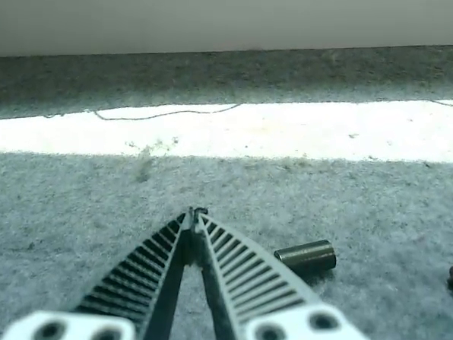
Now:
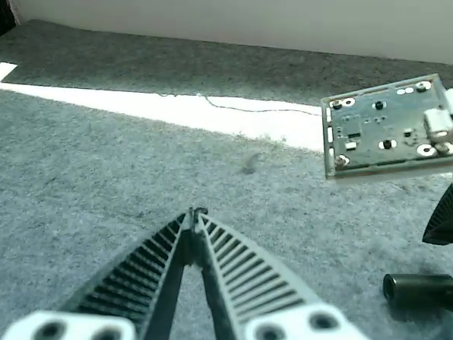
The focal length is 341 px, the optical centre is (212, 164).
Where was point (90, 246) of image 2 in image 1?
out of view
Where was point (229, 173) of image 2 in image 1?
[123, 184]
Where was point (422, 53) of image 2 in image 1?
[293, 42]
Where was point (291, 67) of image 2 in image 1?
[178, 70]
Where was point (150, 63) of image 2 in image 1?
[31, 85]
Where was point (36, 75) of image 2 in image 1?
out of view
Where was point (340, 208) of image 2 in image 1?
[232, 197]
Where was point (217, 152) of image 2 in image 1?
[110, 165]
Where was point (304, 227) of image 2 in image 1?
hidden
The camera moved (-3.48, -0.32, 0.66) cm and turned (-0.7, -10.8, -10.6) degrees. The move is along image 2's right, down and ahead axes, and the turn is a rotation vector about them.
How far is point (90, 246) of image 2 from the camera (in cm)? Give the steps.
Same point in image 1: out of view, so can't triangulate
Depth ≈ 23.8 cm
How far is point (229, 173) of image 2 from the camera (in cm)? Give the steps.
Same point in image 1: (123, 184)
Lens distortion: small
Without the rotation = (123, 184) rotated by (0.7, 10.8, 10.6) degrees = (187, 169)
Disparity in x = 187 − 229 = -42 px
Pixels from centre = 187 − 212 = -25 px
Depth = (focal length × move right − pixels from centre × move ahead) ÷ disparity = (341 × (-3.48) − (-25) × 0.66) ÷ (-42) = (-1186.68 − (-16.5)) ÷ (-42) = -1170.18 ÷ (-42) = 27.9 cm
